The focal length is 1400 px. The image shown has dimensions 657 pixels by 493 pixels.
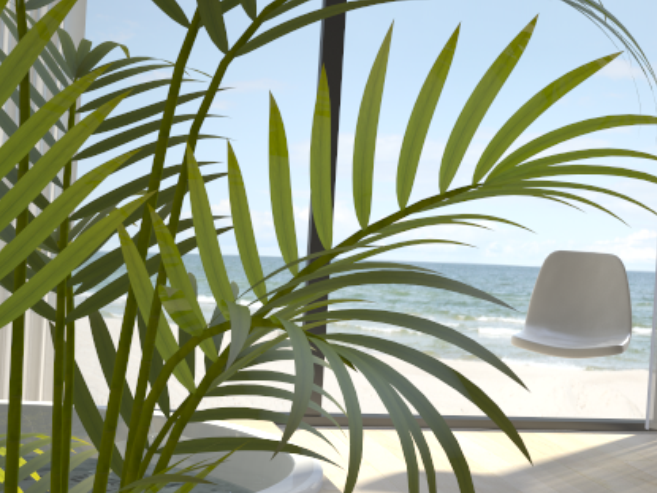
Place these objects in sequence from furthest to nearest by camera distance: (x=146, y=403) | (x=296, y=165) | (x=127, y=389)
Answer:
(x=296, y=165)
(x=127, y=389)
(x=146, y=403)

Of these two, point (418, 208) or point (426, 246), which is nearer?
point (418, 208)

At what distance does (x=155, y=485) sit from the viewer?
1.01 metres

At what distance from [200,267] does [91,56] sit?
1378 cm

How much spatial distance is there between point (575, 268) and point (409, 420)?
13.1 ft

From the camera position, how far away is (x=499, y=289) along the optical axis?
50.5ft

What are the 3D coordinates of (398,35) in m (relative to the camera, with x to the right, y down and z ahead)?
(0.76, -2.30, 15.27)

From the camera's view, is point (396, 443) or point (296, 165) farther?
point (296, 165)

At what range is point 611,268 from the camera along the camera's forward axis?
188 inches

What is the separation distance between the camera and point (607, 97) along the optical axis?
15249 mm

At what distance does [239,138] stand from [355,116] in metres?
1.27

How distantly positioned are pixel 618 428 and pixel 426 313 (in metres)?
10.2

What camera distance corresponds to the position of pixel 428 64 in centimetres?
1528

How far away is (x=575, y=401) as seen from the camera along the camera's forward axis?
15375 mm

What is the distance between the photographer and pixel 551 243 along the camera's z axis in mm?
15334

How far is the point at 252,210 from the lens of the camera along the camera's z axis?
15207mm

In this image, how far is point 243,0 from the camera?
1.14 m

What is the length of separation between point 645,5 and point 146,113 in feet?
47.6

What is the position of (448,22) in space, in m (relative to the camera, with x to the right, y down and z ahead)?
(1.32, -2.45, 15.27)

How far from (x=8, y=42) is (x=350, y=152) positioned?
10770 mm

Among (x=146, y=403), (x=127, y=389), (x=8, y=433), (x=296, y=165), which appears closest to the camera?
(x=146, y=403)

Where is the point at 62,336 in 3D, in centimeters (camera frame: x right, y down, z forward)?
(-22, 8, 120)

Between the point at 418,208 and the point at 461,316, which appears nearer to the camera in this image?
the point at 418,208
